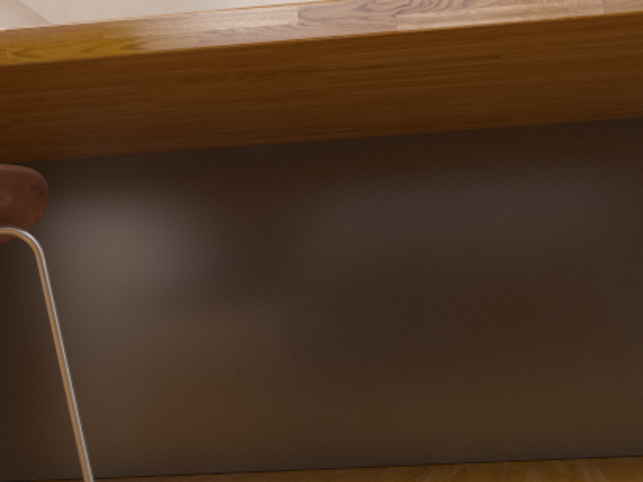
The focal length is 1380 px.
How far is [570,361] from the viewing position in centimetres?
230

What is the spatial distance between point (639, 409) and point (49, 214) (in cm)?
107

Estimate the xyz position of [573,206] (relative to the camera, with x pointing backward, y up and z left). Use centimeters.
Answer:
(-232, 6, -42)

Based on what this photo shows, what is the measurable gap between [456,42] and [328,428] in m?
0.86

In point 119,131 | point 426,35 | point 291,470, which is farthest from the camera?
point 291,470

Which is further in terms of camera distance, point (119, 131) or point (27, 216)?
point (119, 131)

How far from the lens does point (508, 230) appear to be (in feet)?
7.64

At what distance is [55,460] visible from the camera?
241cm

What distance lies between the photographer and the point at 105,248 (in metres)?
2.43

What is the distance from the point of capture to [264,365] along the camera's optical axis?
7.77ft

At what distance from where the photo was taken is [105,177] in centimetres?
244

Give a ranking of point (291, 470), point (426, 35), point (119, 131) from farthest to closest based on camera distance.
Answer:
point (291, 470) → point (119, 131) → point (426, 35)

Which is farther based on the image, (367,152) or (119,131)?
(367,152)

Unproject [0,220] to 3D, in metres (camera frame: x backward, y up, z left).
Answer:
(-1.66, 0.02, 0.38)

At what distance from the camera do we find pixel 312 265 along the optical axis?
7.78 feet

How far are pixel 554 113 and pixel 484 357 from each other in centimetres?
42

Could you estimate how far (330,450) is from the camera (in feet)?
7.68

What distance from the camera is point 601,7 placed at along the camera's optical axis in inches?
63.4

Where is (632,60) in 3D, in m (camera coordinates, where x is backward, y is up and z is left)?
(-1.86, 0.24, -0.42)

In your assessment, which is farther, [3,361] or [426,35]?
[3,361]

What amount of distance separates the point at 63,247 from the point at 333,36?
0.95 metres

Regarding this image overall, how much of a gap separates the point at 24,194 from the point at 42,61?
22 cm

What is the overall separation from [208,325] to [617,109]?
2.55 feet
